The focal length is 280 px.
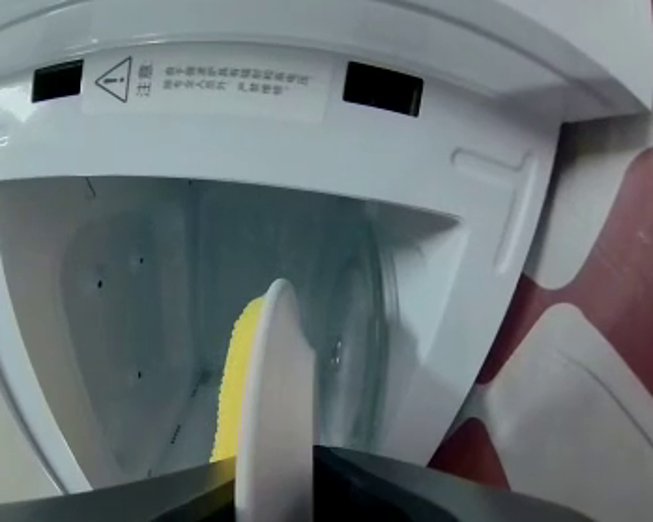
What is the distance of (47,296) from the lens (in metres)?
0.099

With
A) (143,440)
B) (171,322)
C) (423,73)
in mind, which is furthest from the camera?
(171,322)

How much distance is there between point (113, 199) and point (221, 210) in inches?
6.56

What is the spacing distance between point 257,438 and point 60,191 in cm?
14.1

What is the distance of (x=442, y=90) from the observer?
75 mm

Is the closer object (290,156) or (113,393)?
(290,156)

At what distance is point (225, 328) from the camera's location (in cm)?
37.1

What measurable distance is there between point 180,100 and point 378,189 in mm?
62

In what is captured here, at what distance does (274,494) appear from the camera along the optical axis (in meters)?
0.068

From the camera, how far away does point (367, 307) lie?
197 mm

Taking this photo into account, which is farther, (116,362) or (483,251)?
(116,362)

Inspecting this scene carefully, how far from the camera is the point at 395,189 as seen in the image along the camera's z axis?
0.084 meters

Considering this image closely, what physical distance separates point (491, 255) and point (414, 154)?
1.87 inches

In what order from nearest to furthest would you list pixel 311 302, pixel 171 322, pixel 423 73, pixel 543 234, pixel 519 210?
pixel 423 73 → pixel 519 210 → pixel 543 234 → pixel 171 322 → pixel 311 302

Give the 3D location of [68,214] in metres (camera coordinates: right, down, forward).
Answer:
(-0.128, -0.028, 0.111)

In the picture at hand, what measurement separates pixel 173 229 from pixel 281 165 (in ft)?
0.802

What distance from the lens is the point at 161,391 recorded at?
0.268 meters

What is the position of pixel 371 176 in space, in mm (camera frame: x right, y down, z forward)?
(13, -25, 82)

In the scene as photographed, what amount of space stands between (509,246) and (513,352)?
0.196ft

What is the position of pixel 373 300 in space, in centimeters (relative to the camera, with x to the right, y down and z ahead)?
(3.1, 2.6, 18.6)

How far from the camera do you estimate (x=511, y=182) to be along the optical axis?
8.7 centimetres

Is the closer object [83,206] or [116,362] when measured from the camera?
[83,206]

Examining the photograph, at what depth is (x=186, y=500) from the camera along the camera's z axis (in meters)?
0.048
